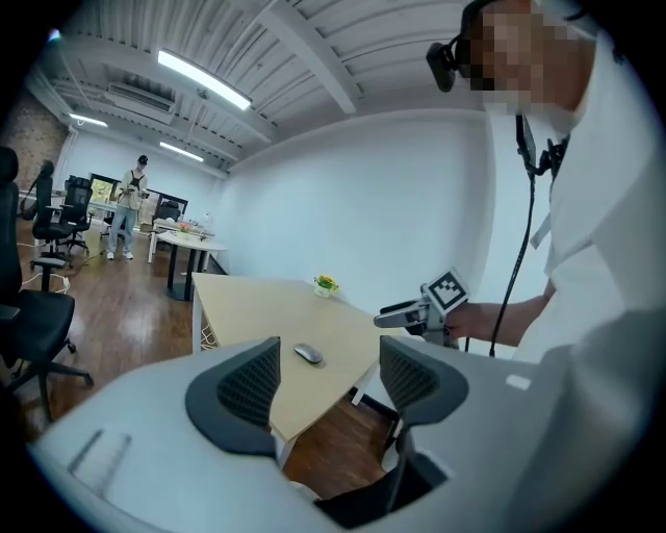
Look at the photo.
### From this vantage point, how far off is the mouse seen at (307, 356)?
~461 millimeters

### Need depth of the spot at pixel (347, 191) from the camera.
~1441 millimeters

### What distance is the spot at pixel (285, 277) from the camera at?
~1788 millimeters

